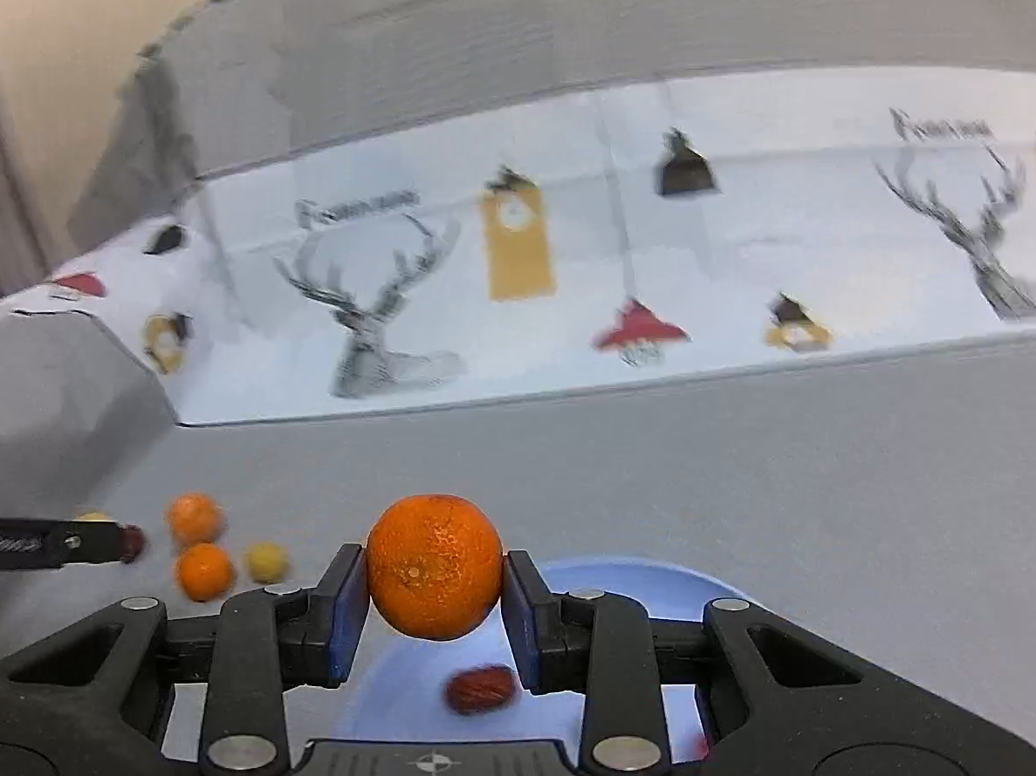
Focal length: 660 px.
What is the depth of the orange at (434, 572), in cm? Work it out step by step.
Physical span ≈ 3.2 cm
Opposite edges: (434, 494), (434, 641)
Span in the image = 641 - 494 = 147 px
Depth = focal length · physical span / span in the image = 660 · 3.2 / 147 = 14.4 cm
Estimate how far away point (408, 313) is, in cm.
61.6
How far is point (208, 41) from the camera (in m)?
0.63
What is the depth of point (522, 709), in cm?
26.9
